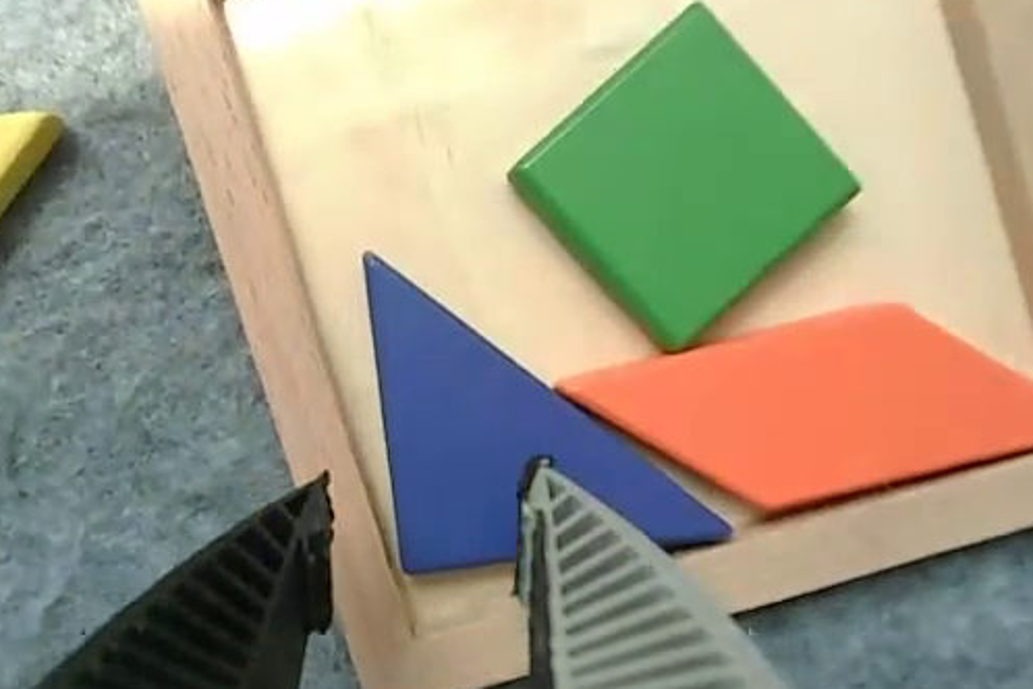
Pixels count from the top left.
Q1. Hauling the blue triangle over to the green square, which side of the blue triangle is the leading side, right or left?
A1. right

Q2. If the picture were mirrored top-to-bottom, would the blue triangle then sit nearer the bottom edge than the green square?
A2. no

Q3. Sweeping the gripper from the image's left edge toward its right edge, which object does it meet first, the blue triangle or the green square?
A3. the blue triangle

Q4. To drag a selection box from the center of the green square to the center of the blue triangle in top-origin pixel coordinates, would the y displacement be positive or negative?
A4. positive

